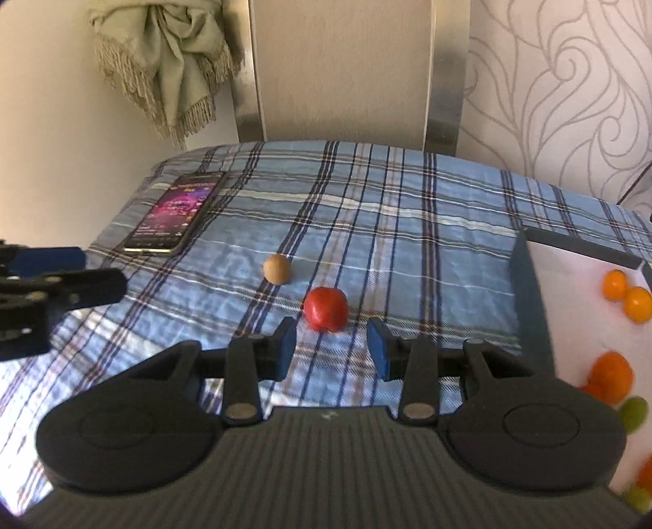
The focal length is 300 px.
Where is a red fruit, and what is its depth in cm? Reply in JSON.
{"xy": [324, 305], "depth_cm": 19.1}
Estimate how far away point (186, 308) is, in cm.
21.9
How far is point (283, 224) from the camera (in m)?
0.297
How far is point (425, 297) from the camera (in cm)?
22.2
